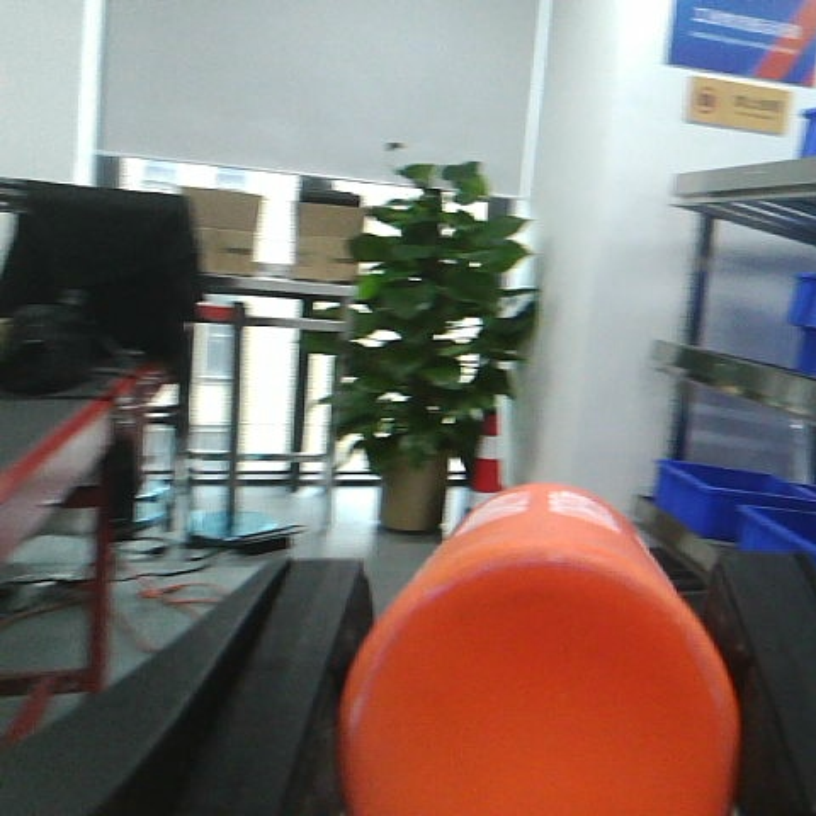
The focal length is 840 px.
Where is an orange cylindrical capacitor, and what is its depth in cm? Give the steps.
Pixel: (541, 653)
Opposite edges: (359, 649), (716, 649)
Apparent span = 716 - 359 = 357 px
Actual span ~ 3.7 cm
Distance from the camera = focal length * actual span / apparent span = 840 * 3.7 / 357 = 8.7 cm
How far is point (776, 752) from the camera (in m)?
0.076
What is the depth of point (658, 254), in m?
2.694
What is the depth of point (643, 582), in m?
0.087
